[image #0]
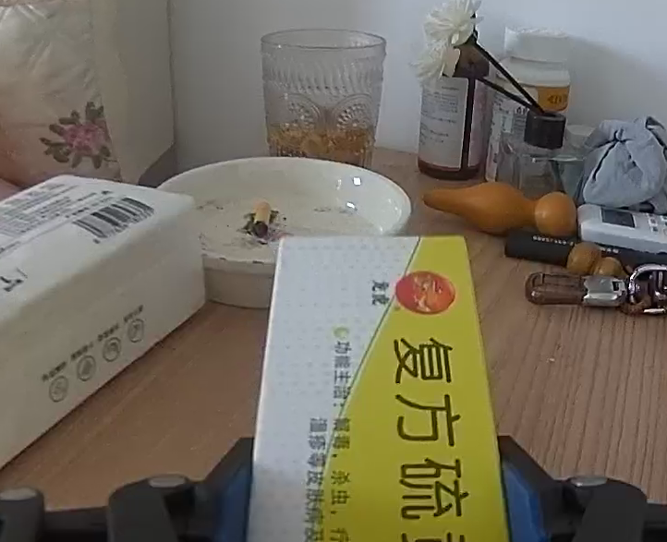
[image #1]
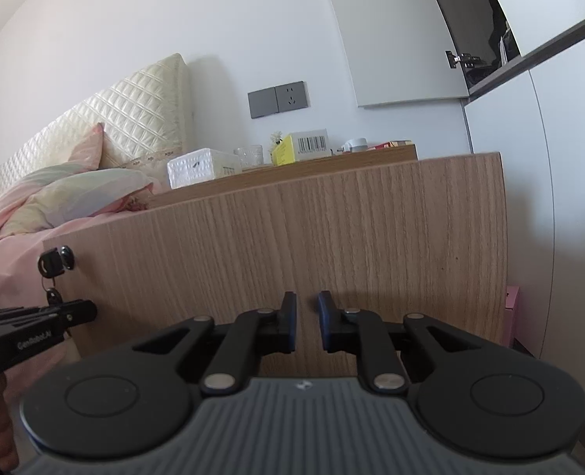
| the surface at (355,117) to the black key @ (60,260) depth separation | 576 mm |
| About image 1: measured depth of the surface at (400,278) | 161 mm |
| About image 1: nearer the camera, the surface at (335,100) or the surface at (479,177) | the surface at (479,177) |
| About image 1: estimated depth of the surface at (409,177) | 151 mm |
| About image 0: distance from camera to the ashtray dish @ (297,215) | 385 mm |
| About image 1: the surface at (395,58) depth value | 700 mm |
